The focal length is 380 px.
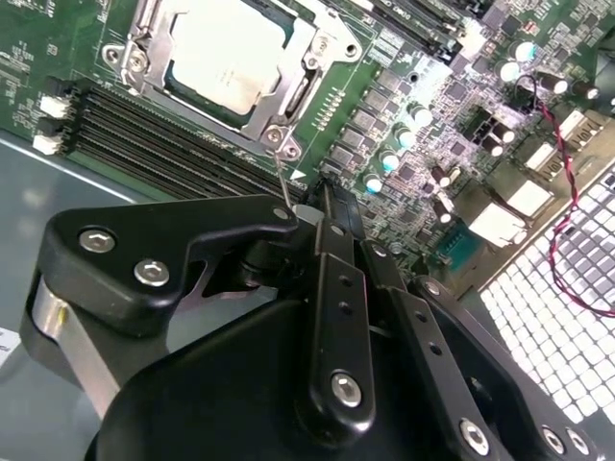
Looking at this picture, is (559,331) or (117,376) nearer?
(117,376)

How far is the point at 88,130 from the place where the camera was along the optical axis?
0.190 m

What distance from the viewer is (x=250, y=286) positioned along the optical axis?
11.2 centimetres

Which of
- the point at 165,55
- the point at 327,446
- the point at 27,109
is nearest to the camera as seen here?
the point at 327,446

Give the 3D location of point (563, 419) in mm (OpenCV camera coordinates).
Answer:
(58, 44, 85)

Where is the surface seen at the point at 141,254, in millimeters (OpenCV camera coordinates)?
(-33, 5, 76)

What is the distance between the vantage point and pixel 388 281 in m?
0.110

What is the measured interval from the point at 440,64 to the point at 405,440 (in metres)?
0.164

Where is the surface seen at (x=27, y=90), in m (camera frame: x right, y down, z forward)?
(-0.138, -0.068, 0.186)

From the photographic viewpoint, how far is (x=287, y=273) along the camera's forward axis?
113 millimetres

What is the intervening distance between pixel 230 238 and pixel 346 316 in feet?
0.117

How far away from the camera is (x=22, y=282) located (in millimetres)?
142

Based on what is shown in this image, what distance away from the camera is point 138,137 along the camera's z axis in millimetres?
194

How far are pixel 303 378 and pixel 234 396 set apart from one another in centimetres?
1.2

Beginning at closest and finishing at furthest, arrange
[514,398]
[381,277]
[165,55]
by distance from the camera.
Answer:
1. [514,398]
2. [381,277]
3. [165,55]

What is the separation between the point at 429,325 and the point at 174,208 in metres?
0.068

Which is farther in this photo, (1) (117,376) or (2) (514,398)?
(2) (514,398)

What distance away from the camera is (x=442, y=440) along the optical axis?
6.3cm

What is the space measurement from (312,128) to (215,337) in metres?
0.143

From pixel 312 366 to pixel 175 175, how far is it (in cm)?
16.6

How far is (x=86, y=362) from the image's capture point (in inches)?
2.69

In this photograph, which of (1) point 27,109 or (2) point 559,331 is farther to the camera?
(1) point 27,109

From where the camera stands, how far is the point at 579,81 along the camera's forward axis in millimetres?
178
